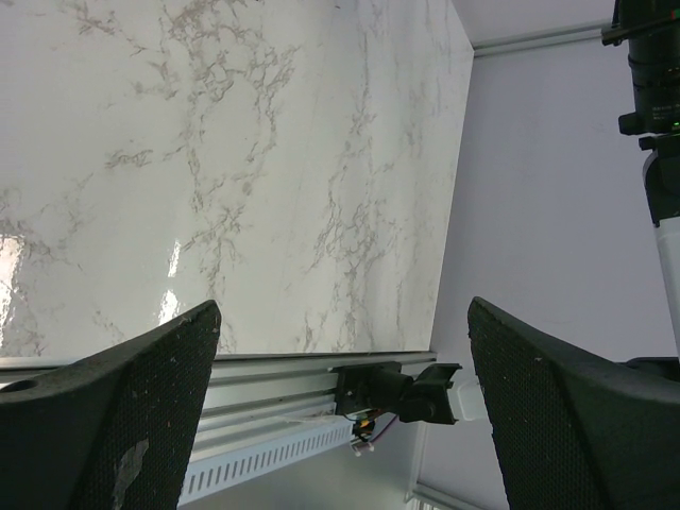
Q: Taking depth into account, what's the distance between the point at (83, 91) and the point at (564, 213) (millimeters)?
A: 844 millimeters.
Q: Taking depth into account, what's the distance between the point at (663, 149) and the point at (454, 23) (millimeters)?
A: 625 millimeters.
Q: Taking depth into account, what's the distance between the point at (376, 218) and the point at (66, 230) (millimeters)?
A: 439 millimeters.
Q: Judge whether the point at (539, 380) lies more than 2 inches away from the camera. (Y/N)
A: Y.
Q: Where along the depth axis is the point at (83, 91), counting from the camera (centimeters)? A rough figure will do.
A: 29 centimeters.
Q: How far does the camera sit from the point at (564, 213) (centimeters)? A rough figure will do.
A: 85 centimeters.
